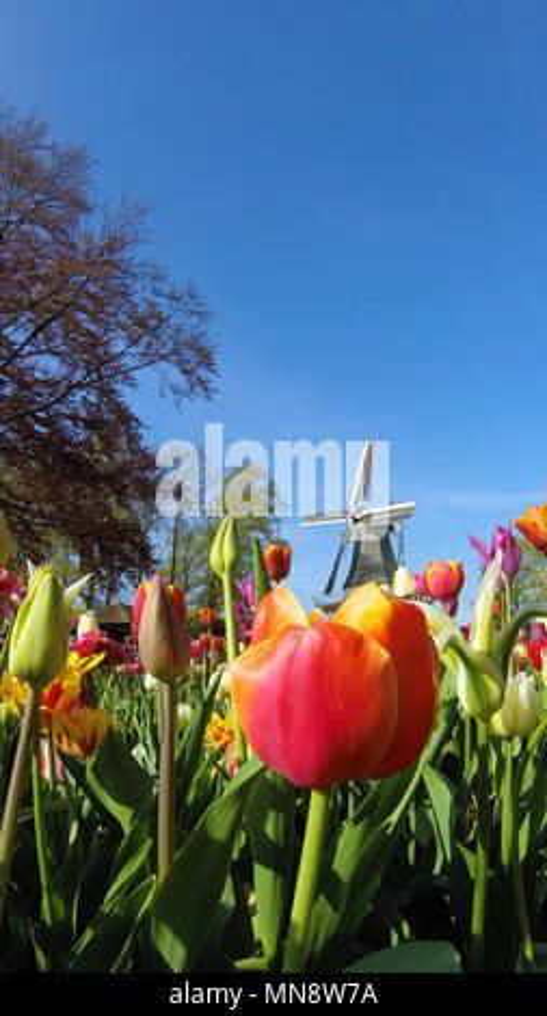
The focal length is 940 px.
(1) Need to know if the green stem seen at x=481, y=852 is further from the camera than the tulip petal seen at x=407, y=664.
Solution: yes
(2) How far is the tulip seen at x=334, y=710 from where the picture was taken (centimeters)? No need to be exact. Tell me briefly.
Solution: Estimated at 34 centimetres.
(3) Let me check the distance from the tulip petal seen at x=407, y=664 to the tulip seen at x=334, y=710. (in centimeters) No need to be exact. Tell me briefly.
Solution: 3 centimetres
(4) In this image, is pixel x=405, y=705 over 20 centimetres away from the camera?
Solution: yes
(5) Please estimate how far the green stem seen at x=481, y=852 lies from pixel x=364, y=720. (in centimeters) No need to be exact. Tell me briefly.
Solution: roughly 15 centimetres
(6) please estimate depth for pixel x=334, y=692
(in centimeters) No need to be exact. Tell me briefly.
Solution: Depth: 34 centimetres.
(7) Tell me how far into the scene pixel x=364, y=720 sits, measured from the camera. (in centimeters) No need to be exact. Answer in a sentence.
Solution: The depth is 34 centimetres.
